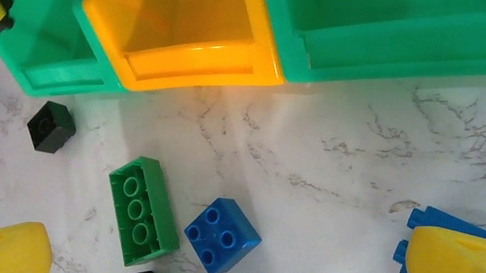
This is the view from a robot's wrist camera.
If the green lego at <143, 210> got shoved away from the blue lego at <222, 235>, would it move to the right from the camera's view?
Answer:
no
If the green lego at <143, 210> and the blue lego at <222, 235> are sorted by x with reverse=True, which ends up last, the green lego at <143, 210> or the blue lego at <222, 235>?
Answer:
the green lego
